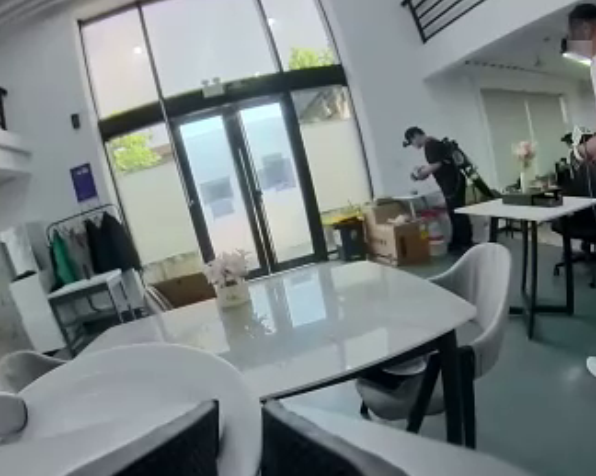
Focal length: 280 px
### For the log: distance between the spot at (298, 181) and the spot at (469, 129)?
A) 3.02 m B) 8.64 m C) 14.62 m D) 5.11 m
A

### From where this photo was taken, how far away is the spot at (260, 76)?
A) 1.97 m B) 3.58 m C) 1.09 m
B

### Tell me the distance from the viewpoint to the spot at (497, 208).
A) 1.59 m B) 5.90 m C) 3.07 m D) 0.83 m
A

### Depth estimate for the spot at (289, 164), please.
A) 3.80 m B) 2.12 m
A

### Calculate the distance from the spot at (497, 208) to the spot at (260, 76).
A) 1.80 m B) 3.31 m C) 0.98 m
B

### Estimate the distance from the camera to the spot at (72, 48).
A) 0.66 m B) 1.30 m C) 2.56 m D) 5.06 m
C

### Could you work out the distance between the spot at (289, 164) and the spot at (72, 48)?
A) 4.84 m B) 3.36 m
B

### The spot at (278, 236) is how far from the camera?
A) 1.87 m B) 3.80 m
B

